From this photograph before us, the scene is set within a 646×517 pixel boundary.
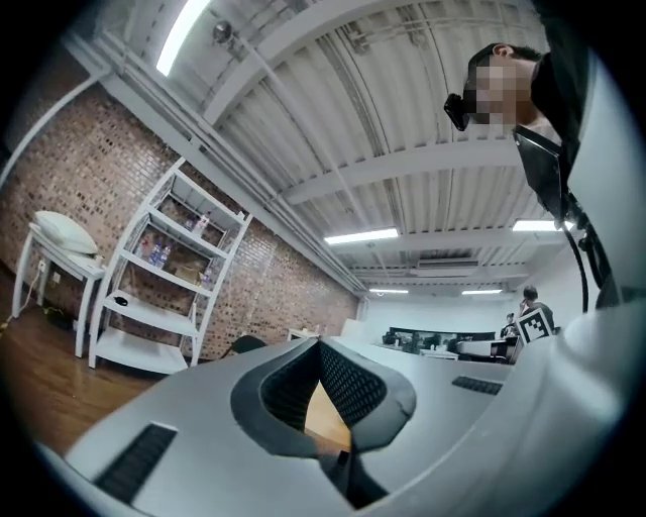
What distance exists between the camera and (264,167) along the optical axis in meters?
2.169

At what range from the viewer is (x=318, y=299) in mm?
3850

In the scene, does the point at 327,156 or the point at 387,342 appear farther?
the point at 387,342

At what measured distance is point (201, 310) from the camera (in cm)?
165.5

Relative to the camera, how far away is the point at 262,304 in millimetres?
2494

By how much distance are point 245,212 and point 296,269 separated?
1.525 meters

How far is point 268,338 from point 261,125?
11.019 ft

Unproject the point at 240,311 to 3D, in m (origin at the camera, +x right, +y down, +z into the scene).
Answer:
(-1.274, 0.851, 2.135)

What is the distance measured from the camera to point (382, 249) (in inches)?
119.09

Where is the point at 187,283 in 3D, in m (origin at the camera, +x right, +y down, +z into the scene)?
(-1.240, 0.242, 1.118)

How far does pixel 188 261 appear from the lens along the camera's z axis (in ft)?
5.095

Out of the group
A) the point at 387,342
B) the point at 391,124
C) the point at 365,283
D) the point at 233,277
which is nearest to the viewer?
the point at 391,124

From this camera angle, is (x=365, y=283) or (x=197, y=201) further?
(x=365, y=283)

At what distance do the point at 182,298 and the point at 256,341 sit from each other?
1.228 m

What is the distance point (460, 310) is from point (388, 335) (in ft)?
7.934

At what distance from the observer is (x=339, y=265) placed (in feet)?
12.876

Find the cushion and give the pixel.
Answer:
(66, 233)

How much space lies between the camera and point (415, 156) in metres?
1.377
